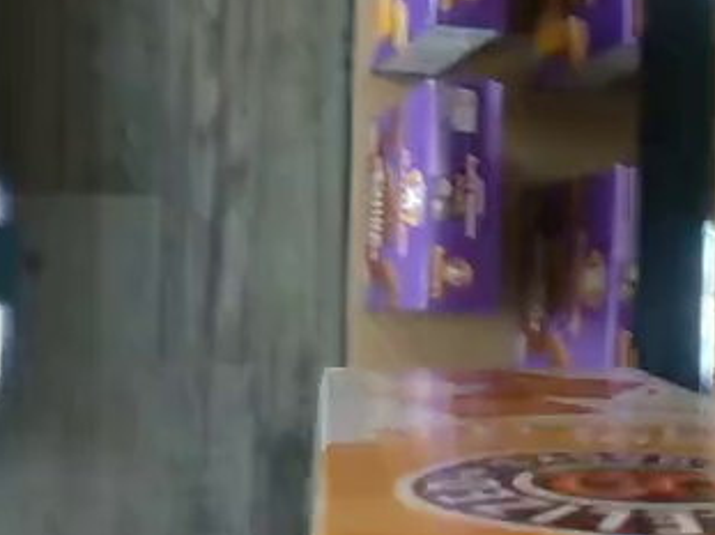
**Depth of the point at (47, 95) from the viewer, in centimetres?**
approximately 104.9 centimetres

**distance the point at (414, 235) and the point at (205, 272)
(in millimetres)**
approximately 270 millimetres

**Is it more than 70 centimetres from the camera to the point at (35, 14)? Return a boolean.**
true

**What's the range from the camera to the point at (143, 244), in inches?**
approximately 41.7 inches

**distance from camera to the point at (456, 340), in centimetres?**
approximately 102.7 centimetres

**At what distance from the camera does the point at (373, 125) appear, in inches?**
approximately 39.8 inches

